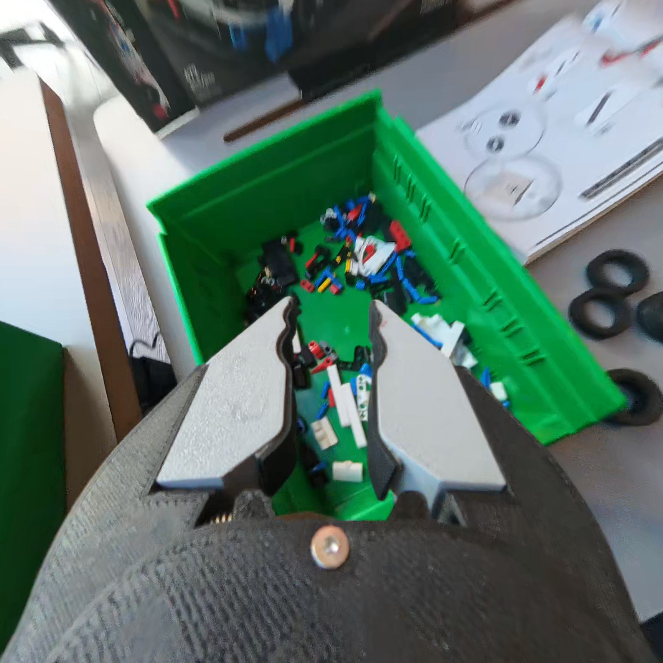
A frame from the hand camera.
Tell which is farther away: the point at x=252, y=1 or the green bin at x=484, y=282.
point at x=252, y=1
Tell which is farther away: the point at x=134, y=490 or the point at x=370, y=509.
point at x=370, y=509
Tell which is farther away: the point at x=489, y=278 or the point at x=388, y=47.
point at x=388, y=47
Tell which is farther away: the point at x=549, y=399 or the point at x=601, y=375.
point at x=549, y=399
